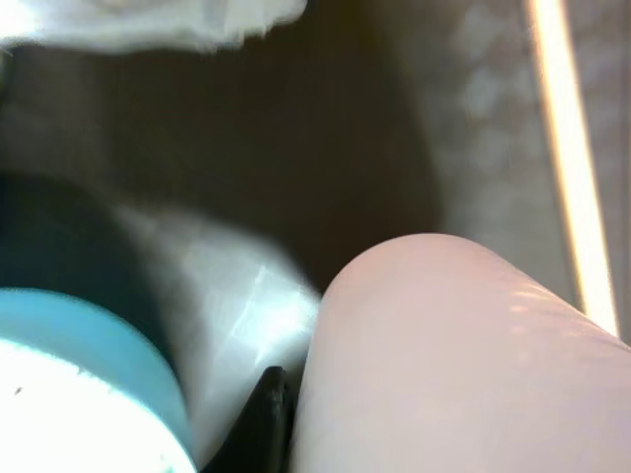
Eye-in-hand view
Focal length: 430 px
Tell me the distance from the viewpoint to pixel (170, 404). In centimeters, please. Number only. 11.6
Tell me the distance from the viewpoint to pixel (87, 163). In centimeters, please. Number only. 12.1
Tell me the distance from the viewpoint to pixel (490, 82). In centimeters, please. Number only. 13.2
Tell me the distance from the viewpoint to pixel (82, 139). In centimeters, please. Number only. 11.9
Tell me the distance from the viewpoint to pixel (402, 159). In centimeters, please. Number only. 13.5
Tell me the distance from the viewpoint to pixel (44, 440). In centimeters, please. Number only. 13.4
